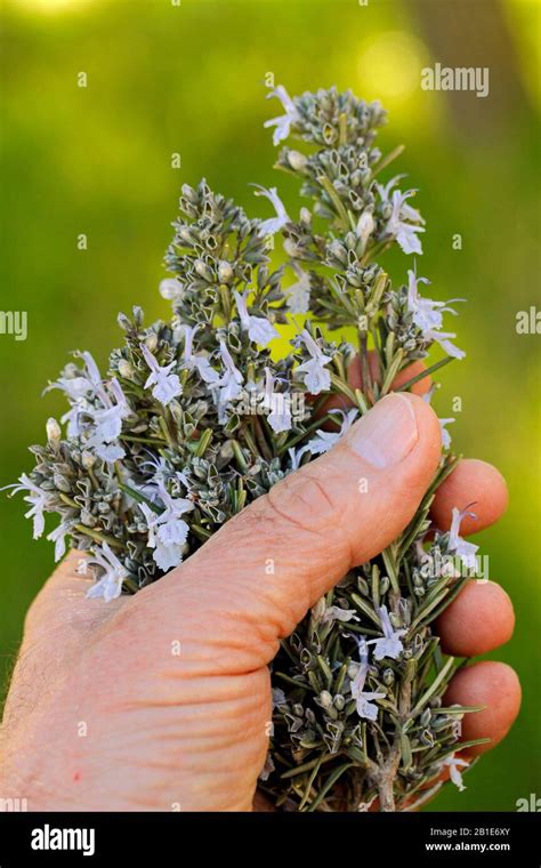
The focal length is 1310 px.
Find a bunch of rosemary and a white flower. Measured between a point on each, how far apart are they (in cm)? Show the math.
Bunch of rosemary: at (269, 424), depth ≈ 29.1 cm
White flower: at (167, 529), depth ≈ 28.2 cm
Offset across the image ≈ 3.2 cm
Depth offset = 29.1 − 28.2 = 0.9 cm
Total distance = √(offset across the image² + depth offset²) = √(3.2² + 0.9²) = 3.3 cm
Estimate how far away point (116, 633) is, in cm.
28.3
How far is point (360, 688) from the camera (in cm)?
28.4
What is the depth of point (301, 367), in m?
0.291
